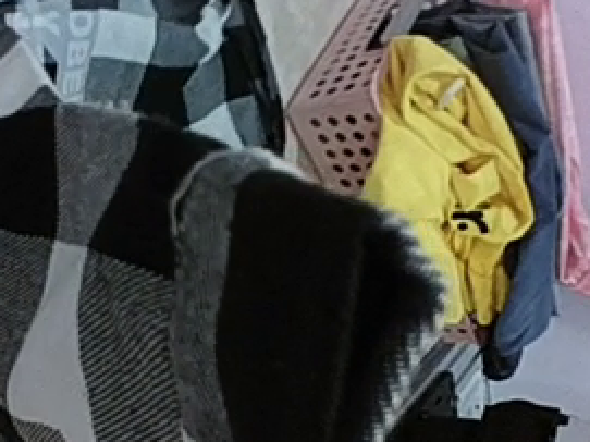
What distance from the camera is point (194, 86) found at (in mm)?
450

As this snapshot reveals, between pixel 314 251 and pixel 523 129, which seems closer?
pixel 314 251

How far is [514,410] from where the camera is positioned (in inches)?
25.46

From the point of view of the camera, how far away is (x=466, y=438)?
26.42 inches

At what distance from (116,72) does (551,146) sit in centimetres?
32.4

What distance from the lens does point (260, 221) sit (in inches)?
2.89

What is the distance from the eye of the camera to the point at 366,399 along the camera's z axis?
63 millimetres

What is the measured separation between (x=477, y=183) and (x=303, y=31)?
187 mm

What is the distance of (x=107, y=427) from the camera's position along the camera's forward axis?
5.00 inches

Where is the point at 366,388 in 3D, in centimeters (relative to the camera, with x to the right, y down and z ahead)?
(0.6, 1.4, 6.2)

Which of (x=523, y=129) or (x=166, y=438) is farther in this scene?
(x=523, y=129)

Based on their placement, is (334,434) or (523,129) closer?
(334,434)

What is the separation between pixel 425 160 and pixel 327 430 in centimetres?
46.1

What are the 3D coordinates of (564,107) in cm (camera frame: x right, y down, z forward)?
(21.0, -8.6, 54.5)

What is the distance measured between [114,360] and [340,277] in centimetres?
7.1

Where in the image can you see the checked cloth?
[103,264]

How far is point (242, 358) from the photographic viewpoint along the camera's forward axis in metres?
0.07

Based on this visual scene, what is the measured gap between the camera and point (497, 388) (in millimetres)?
894
